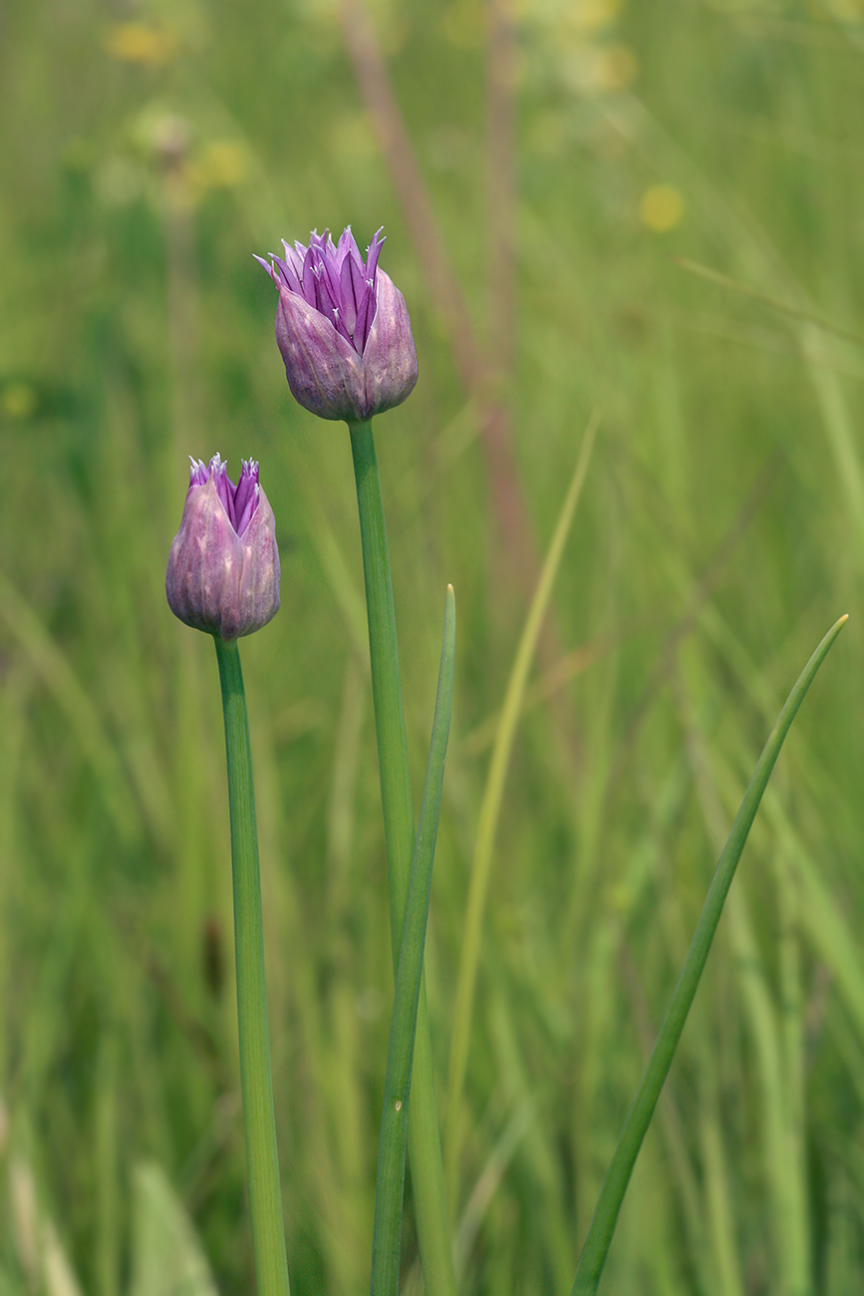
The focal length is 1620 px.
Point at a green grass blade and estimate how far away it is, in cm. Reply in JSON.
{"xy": [489, 816], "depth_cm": 21.8}
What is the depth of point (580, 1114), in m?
0.30
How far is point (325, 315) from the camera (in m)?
0.18
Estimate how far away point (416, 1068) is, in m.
0.18
